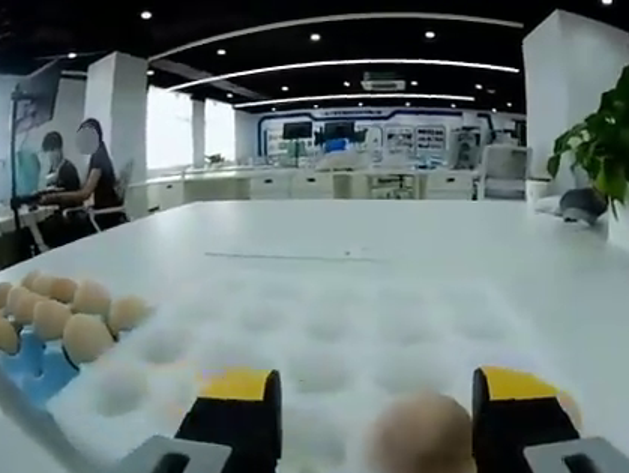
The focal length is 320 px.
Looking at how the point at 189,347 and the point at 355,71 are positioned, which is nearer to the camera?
the point at 189,347

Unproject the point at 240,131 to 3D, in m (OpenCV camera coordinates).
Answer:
(-1.527, -2.055, 5.997)

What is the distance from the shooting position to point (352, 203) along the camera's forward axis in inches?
38.30

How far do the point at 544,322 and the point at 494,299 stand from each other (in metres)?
0.067

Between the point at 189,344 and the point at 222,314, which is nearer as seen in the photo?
the point at 189,344

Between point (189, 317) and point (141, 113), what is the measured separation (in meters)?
5.121

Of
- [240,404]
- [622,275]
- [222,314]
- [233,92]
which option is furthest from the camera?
[233,92]

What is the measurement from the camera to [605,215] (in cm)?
56.0

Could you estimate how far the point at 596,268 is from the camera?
327 millimetres

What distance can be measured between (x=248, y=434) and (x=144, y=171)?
528.9cm

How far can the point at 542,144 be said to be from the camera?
2.803 metres

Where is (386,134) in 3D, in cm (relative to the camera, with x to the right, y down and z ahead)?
(128.6, -188.6, 552.1)

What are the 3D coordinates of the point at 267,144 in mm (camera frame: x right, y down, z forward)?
(-946, -1757, 5975)

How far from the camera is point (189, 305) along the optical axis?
25.8 centimetres

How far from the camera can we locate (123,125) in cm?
382.5

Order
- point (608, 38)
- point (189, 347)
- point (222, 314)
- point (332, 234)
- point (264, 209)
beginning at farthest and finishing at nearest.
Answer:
point (608, 38)
point (264, 209)
point (332, 234)
point (222, 314)
point (189, 347)

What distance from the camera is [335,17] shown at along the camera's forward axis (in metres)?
3.419

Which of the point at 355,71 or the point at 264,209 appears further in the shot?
the point at 355,71

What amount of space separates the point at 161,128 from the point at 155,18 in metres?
2.418

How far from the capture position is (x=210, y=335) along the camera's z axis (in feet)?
0.699

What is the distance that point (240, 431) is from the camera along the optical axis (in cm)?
7.1

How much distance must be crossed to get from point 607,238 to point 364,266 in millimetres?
529

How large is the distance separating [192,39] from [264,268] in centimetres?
484.0
